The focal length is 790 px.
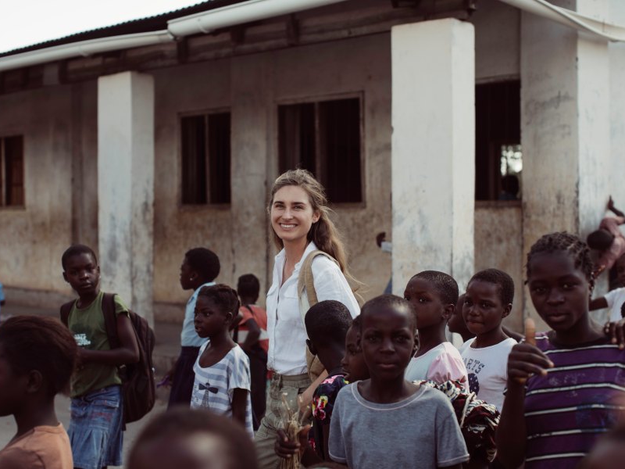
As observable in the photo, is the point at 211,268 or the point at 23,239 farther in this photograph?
the point at 23,239

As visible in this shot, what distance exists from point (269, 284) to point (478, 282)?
22.1 ft

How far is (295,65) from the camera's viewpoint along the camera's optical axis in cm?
966

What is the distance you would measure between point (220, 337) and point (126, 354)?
0.48m

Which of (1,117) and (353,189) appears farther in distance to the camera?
(1,117)

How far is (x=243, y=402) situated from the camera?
3946mm

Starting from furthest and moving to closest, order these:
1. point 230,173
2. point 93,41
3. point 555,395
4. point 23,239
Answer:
point 23,239 → point 230,173 → point 93,41 → point 555,395

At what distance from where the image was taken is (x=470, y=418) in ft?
8.62

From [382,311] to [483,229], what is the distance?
5956 mm

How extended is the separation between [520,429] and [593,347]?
301 millimetres

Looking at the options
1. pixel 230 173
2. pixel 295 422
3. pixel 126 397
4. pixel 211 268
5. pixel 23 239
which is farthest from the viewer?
pixel 23 239

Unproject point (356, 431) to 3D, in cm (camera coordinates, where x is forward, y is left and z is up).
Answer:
(242, -14, -60)

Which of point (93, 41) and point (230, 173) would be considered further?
point (230, 173)

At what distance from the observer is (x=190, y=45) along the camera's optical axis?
8.70m

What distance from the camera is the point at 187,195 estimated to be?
11.0m

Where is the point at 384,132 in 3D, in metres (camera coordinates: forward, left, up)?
(8.93, -0.82, 1.15)

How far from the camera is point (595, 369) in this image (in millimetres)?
2141

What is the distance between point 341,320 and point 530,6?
445 cm

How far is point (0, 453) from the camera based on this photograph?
2.28 m

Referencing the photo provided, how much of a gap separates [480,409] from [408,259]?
4.00m

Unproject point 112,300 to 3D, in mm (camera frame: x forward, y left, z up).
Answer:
(4081, 1036, -341)

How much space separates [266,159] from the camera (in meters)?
9.95

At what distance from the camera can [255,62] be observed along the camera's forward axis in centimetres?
1002
